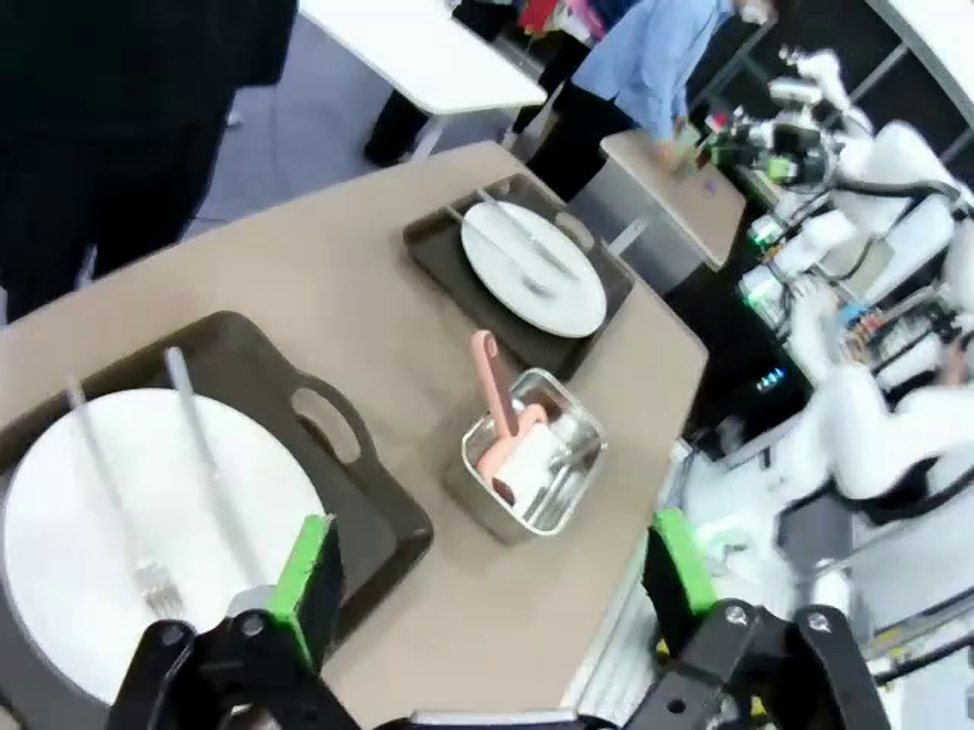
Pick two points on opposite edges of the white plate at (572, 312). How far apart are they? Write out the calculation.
Real size ≈ 25.7 cm
Opposite edges: (472, 207), (596, 331)
Size in the image = √((596 − 472)² + (331 − 207)²) = 175 px
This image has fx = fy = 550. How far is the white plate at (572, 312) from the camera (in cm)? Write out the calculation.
Distance from the camera = focal length × real size / size in the image = 550 × 25.7 / 175 = 80.8 cm
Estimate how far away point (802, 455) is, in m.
0.807
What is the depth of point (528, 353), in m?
0.706
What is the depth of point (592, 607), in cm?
54.3
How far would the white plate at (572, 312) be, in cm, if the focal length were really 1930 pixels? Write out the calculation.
Distance from the camera = focal length × real size / size in the image = 1930 × 25.7 / 175 = 283.4 cm
